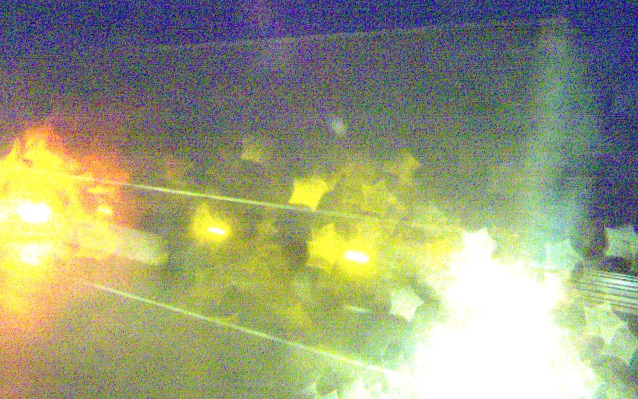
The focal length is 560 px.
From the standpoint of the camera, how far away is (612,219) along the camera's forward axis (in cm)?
591

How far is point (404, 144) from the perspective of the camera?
7.24 m

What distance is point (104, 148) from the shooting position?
11015 millimetres

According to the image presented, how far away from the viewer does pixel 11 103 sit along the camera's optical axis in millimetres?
13209

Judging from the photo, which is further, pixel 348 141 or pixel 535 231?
pixel 348 141

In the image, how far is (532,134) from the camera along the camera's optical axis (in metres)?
6.24

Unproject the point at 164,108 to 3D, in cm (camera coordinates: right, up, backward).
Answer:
(-268, 152, -1026)

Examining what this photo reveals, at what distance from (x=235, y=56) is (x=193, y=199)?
2337 mm

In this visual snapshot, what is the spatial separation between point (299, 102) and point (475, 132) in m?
2.84

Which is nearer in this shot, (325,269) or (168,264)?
(325,269)

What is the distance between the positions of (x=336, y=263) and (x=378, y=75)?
2562 millimetres

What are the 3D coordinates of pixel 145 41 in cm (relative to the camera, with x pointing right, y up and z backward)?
(-309, 273, -1062)

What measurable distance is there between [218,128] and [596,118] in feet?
18.8

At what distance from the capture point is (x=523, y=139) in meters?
6.33

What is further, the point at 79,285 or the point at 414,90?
the point at 79,285

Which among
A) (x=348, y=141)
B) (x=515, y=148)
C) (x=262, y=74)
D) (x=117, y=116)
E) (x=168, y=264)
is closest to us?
(x=515, y=148)

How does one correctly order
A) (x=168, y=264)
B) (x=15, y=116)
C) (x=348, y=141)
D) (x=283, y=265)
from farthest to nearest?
1. (x=15, y=116)
2. (x=168, y=264)
3. (x=283, y=265)
4. (x=348, y=141)

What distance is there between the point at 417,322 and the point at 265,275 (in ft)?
8.05

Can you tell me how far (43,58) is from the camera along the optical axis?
41.9 feet

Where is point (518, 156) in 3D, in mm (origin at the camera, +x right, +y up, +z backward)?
(2299, 471, -6320)

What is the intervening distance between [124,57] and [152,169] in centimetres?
233

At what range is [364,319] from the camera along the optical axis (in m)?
7.36

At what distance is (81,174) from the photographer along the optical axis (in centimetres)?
1140
